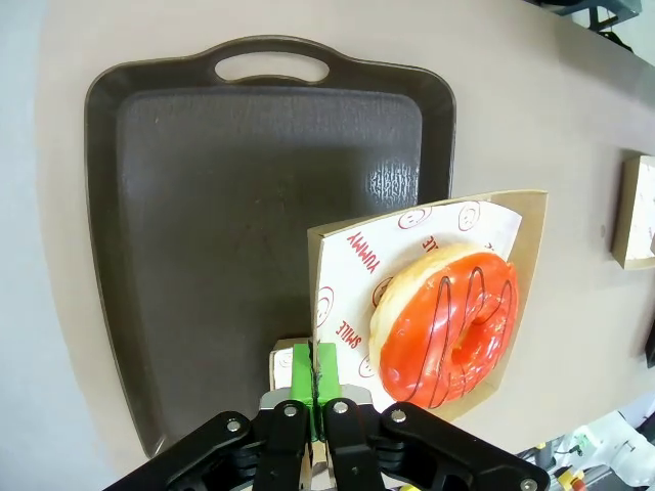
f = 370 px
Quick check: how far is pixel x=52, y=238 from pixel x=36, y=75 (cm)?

My estimate is 14.9 centimetres.

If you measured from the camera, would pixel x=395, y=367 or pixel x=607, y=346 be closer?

Pixel x=395, y=367 is the nearer one.

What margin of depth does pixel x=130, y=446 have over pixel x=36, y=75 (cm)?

11.5 centimetres.

